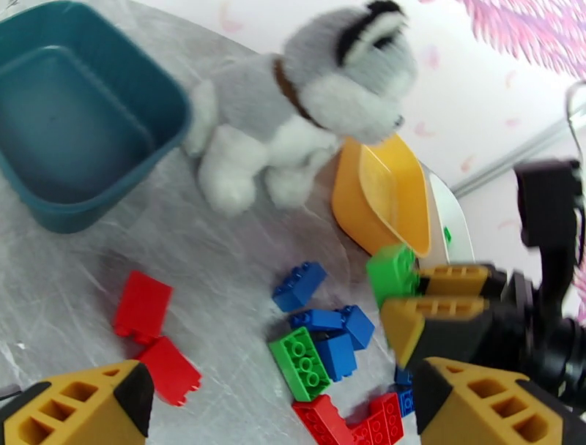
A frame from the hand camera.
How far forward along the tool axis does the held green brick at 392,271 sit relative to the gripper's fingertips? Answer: I'd say 80mm.
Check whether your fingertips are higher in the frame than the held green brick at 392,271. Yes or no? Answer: No.
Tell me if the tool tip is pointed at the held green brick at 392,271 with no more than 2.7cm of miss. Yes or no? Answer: no
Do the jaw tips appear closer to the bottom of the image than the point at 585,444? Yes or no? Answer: No.
